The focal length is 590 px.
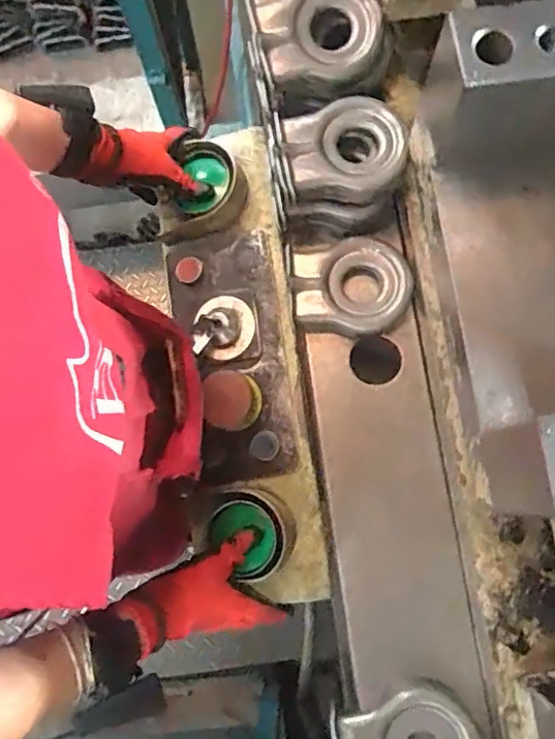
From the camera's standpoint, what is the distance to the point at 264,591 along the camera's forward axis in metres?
0.567

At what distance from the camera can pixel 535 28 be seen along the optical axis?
39.1 cm

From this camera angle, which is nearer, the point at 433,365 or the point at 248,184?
the point at 433,365

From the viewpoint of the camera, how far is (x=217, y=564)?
0.517 m

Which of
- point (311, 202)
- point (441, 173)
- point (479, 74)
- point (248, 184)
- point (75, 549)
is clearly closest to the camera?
point (75, 549)

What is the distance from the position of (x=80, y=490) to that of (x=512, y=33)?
0.391m

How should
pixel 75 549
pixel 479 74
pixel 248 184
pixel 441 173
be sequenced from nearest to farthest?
pixel 75 549, pixel 479 74, pixel 441 173, pixel 248 184

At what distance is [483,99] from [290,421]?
1.115 feet

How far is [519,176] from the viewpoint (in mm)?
514

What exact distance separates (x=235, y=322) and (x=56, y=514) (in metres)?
0.358

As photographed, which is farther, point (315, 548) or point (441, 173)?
point (315, 548)

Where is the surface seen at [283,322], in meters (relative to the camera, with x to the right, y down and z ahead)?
(0.006, -0.048, 0.606)

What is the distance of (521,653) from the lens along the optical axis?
0.499 m

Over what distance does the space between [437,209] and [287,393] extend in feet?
0.727

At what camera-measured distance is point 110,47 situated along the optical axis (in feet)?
3.503

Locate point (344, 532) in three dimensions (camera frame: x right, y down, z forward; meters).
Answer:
(0.066, 0.161, 0.582)

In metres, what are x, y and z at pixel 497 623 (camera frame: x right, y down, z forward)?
(0.188, 0.218, 0.504)

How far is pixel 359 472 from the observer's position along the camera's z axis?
583 millimetres

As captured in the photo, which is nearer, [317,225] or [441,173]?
[441,173]

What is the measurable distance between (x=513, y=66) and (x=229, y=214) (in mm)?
318

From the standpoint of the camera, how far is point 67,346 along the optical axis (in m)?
0.289

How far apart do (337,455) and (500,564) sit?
0.175 metres

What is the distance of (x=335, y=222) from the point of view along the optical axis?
0.583 meters
